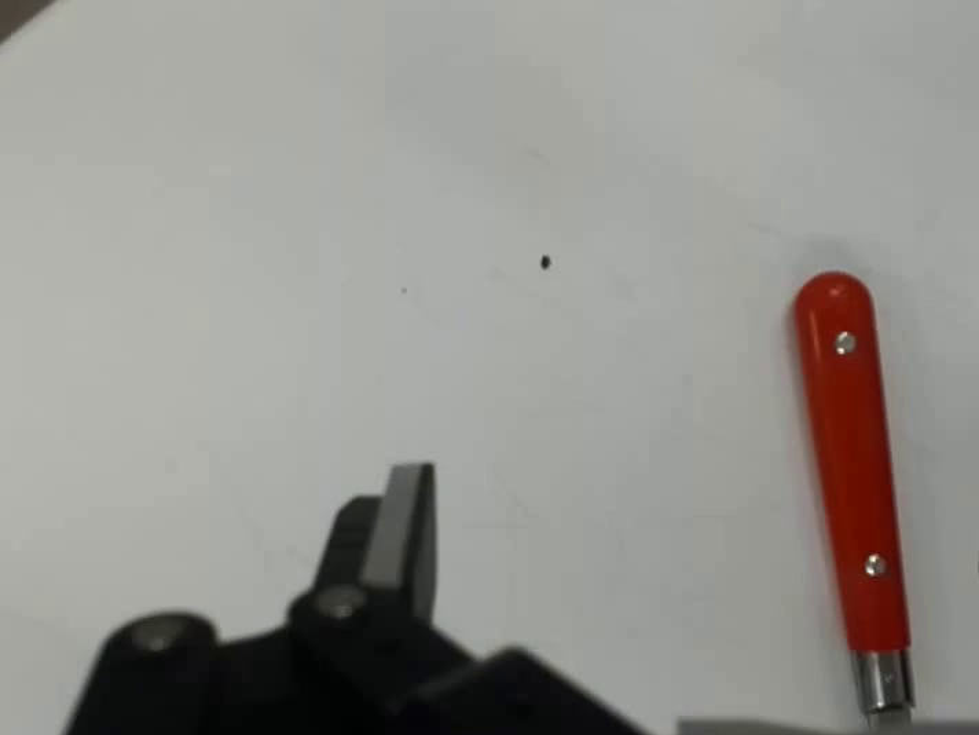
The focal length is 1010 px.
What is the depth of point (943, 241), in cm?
24.0
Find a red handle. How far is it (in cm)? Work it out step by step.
Pixel: (854, 460)
Edges: (822, 505), (894, 494)
Span in pixels = sqrt((894 - 822)**2 + (505 - 494)**2) = 73 px
Physical span ~ 1.6 cm
Distance = focal length * physical span / span in pixels = 1010 * 1.6 / 73 = 22.1 cm
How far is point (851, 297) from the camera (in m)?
0.231
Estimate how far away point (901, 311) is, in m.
0.240
